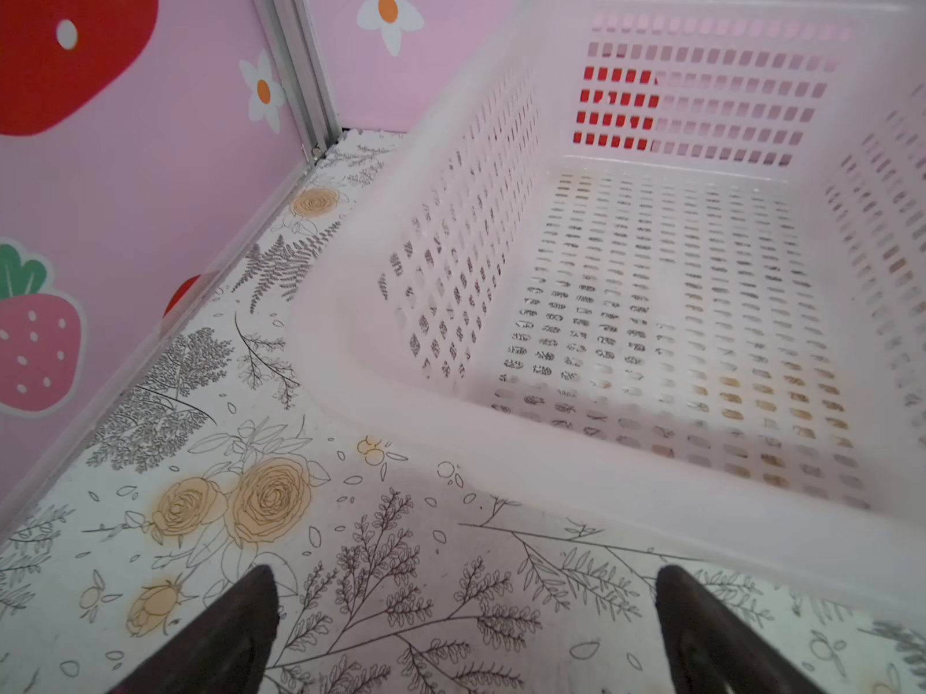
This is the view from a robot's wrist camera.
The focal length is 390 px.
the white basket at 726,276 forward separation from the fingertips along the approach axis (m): 0.18
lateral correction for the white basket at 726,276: right
